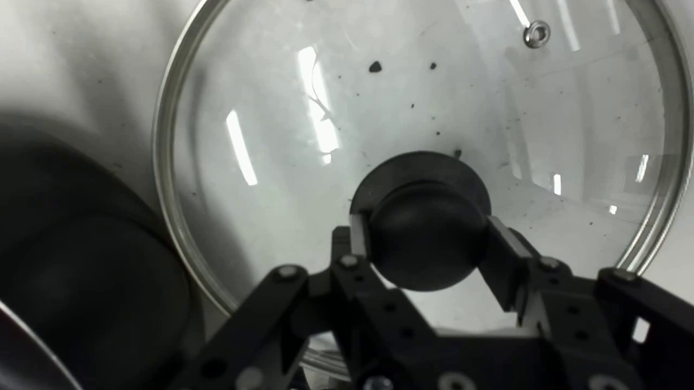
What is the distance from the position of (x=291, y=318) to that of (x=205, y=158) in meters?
0.150

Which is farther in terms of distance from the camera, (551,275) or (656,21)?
(656,21)

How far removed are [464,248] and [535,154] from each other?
89 millimetres

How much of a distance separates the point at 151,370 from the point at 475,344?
16.4 cm

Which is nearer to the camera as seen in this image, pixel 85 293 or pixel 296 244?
pixel 85 293

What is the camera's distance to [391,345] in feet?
0.279

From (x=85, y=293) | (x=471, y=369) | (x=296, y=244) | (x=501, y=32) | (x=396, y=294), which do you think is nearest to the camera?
(x=471, y=369)

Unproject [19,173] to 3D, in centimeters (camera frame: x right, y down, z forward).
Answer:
(-13.7, -1.0, 16.6)

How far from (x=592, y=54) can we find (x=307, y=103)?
5.61 inches

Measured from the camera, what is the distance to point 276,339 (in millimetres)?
96

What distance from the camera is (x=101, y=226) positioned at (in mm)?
185

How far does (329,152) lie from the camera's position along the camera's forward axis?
0.222 meters

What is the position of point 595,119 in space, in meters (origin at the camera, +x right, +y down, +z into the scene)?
(0.126, -0.039, 0.204)

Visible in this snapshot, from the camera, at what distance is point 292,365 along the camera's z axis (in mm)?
113

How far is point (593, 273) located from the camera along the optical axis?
0.237 meters

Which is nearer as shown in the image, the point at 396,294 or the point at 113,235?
the point at 396,294

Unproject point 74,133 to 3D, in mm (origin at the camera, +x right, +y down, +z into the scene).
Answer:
(-157, -36, 229)

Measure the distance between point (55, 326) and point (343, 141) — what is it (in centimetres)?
15.0

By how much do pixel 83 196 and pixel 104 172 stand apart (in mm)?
26

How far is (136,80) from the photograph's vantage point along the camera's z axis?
0.215 meters

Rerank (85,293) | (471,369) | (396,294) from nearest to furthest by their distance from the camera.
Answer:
(471,369)
(396,294)
(85,293)

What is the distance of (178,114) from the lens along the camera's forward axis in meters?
0.220

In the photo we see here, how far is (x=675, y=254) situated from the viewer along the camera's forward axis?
229 millimetres
